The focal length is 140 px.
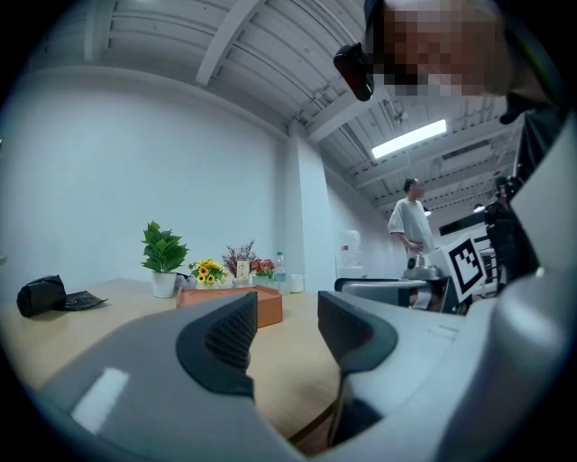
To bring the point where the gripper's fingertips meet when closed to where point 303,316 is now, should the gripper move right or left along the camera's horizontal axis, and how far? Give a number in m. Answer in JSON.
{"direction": "right", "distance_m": 0.035}

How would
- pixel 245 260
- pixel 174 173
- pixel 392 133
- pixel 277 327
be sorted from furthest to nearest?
pixel 392 133
pixel 174 173
pixel 245 260
pixel 277 327

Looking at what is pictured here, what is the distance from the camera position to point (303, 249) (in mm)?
1241

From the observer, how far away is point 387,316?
0.050 meters

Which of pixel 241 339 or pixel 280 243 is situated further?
pixel 280 243

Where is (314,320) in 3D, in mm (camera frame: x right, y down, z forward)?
(69, 244, 321)

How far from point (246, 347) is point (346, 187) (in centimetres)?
332.9

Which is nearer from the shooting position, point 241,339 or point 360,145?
point 241,339

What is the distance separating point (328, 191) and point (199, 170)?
2000 millimetres

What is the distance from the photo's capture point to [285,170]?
164.8cm

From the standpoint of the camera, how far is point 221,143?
3.737 ft

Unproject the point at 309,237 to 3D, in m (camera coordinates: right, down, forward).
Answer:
(0.206, 0.079, 1.311)

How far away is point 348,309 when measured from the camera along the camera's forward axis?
0.209ft

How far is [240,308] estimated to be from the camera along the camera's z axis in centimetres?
7.1

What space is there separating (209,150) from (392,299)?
1.493 metres

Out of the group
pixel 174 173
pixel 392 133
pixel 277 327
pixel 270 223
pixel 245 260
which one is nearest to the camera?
pixel 277 327

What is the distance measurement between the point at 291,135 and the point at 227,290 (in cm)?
207.1

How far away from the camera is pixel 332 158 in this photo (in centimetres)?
260.9

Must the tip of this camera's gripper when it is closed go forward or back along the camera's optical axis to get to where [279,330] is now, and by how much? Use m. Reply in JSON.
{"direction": "forward", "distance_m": 0.155}

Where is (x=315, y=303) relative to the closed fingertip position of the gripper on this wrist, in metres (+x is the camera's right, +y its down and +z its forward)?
(0.098, 0.234, 0.375)

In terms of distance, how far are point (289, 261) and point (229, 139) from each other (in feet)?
4.626

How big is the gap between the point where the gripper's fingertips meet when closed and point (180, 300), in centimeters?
25.0

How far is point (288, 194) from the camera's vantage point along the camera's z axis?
1.525m

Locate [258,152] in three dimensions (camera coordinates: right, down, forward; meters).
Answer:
(-0.348, -0.895, 1.424)

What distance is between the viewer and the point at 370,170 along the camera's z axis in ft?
9.160

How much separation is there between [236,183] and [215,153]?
1.179ft

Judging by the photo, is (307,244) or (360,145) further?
(360,145)
